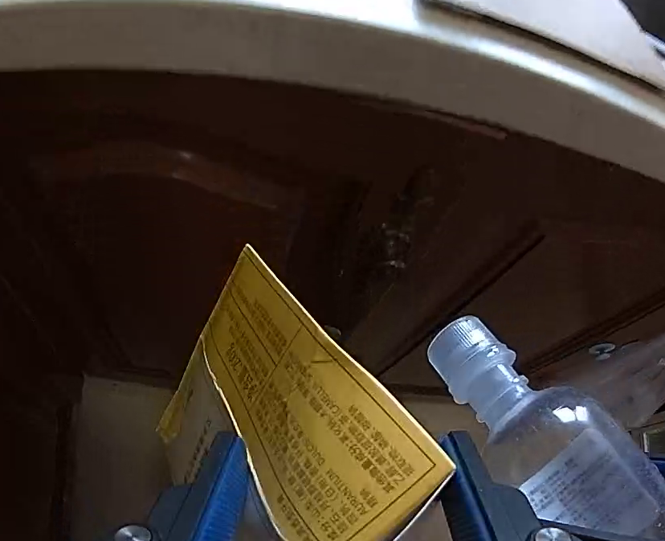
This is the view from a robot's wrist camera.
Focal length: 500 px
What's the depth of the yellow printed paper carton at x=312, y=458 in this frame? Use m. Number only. 0.104
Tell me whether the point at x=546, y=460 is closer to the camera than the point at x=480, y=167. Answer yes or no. yes
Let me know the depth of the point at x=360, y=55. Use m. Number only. 0.186
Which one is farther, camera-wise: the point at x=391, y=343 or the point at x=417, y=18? point at x=391, y=343
